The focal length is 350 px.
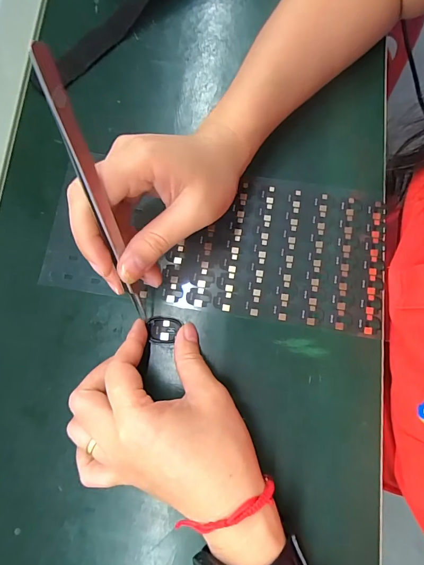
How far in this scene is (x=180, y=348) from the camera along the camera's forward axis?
0.776 ft

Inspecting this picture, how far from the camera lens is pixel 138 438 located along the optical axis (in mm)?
184

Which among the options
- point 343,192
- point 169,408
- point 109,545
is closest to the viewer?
point 169,408

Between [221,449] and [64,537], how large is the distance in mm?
135

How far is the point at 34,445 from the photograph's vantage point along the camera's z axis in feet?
0.793

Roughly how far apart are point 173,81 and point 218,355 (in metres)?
0.230

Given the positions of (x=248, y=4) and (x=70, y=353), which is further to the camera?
(x=248, y=4)

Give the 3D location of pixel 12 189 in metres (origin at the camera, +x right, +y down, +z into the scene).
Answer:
(-0.145, -0.068, 0.255)

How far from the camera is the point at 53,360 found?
253mm

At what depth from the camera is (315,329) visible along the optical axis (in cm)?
25.4

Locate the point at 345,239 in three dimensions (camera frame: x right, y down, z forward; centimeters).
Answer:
(10.2, -3.3, 26.7)

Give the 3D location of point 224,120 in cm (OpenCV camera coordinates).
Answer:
(0.9, -10.8, 23.3)

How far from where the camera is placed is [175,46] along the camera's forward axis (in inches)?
11.93

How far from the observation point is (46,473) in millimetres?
237

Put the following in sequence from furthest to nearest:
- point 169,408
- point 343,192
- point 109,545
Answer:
point 343,192
point 109,545
point 169,408

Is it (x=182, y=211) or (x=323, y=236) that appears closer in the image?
(x=182, y=211)

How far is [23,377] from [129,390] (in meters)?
0.103

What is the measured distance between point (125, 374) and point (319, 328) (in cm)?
14.0

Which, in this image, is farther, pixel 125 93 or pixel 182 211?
pixel 125 93

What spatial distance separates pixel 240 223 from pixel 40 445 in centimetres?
21.3

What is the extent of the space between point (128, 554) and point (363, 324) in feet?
0.727

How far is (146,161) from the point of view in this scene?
0.184 m

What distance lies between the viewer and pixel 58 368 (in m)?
0.252
